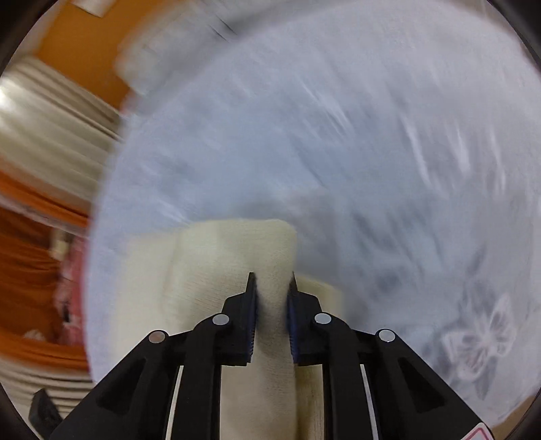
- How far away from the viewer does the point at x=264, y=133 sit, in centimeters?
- 25.1 centimeters
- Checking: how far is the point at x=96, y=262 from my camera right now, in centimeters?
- 46.6 centimeters
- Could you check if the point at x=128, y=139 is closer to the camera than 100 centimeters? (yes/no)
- yes
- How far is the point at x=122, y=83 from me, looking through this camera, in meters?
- 1.292 meters
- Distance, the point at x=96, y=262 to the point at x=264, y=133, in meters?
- 0.608 meters
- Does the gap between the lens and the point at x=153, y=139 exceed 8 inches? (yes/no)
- yes
